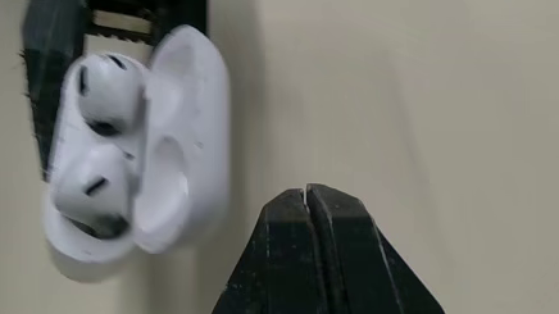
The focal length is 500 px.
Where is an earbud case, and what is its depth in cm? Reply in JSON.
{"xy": [178, 154], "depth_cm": 9.5}
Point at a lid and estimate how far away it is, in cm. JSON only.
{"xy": [181, 203], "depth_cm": 9.0}
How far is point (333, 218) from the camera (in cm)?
7.6
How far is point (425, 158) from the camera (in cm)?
25.4
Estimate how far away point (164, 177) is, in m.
0.096
